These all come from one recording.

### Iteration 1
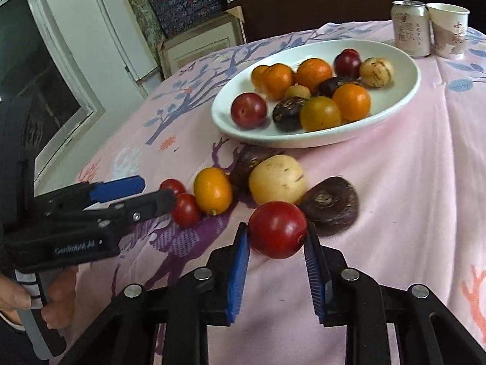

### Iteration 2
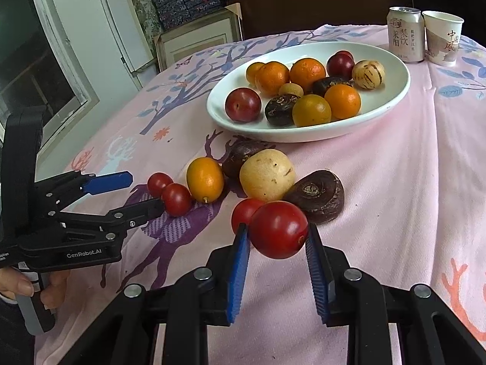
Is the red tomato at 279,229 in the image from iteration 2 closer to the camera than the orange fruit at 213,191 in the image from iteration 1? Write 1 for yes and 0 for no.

1

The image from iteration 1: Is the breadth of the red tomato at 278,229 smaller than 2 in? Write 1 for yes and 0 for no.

1

